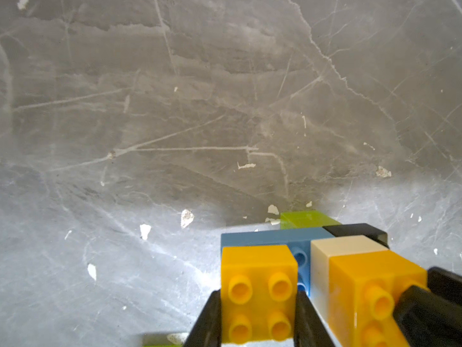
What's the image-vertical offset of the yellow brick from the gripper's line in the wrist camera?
up by 0.8 inches
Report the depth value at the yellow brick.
3.2 inches
